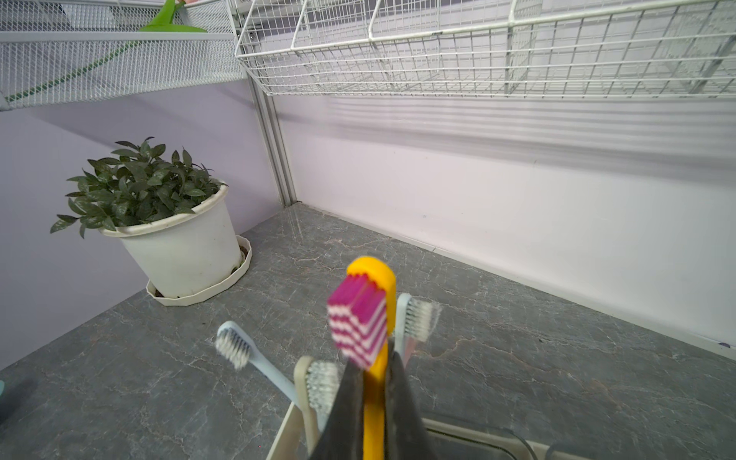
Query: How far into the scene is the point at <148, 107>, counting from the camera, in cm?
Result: about 44.8 cm
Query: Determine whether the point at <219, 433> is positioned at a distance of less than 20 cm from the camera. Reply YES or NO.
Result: NO
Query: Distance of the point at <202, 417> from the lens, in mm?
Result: about 275 mm
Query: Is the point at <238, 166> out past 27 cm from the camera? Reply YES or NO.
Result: YES
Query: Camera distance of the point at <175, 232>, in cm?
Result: about 34.7 cm
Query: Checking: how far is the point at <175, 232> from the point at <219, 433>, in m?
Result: about 0.234 m
